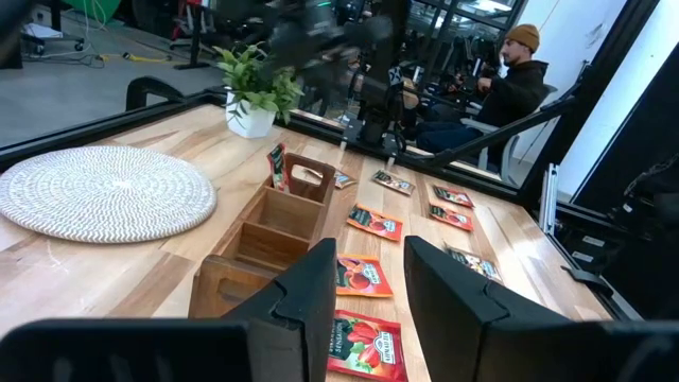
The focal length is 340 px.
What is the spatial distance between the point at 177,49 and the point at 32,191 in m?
4.580

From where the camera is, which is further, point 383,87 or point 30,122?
point 30,122

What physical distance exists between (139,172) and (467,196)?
0.571m

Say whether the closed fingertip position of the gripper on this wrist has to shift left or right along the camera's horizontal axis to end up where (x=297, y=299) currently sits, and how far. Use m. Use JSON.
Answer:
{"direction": "left", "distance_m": 0.019}

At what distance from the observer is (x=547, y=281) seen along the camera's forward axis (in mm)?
487

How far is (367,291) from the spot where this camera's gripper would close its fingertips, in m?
0.254

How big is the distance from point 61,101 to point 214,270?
3.114m

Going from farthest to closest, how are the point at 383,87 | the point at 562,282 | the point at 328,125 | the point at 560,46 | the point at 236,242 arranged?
the point at 560,46 > the point at 328,125 > the point at 383,87 > the point at 562,282 > the point at 236,242

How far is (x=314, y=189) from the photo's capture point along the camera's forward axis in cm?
46.2

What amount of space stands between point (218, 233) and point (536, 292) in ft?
1.342

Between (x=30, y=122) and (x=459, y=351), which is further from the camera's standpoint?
(x=30, y=122)

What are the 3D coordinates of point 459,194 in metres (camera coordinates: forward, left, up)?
(0.692, -0.238, 0.000)

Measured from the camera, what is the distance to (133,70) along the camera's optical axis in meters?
3.572

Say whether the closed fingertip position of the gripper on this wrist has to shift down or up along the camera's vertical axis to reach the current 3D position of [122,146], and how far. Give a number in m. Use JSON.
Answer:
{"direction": "up", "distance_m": 0.083}

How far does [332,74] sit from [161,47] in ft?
15.173

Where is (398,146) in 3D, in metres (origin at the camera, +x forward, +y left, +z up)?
(0.748, -0.123, 0.104)

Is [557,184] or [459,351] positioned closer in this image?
[459,351]

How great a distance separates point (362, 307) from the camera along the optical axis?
0.332 metres

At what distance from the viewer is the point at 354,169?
650 millimetres

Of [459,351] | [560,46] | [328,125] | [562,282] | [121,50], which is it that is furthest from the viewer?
[121,50]

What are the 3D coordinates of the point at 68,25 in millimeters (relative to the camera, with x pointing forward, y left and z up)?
(3706, 2974, 1838)

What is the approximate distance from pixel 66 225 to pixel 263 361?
350 millimetres

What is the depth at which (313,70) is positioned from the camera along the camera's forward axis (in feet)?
1.468

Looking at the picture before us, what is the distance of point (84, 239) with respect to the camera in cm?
29.4

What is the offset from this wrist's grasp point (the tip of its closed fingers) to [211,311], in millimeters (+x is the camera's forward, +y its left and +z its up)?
(143, 106, -67)

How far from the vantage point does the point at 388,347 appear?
0.962 ft

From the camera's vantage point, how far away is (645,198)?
2.423 feet
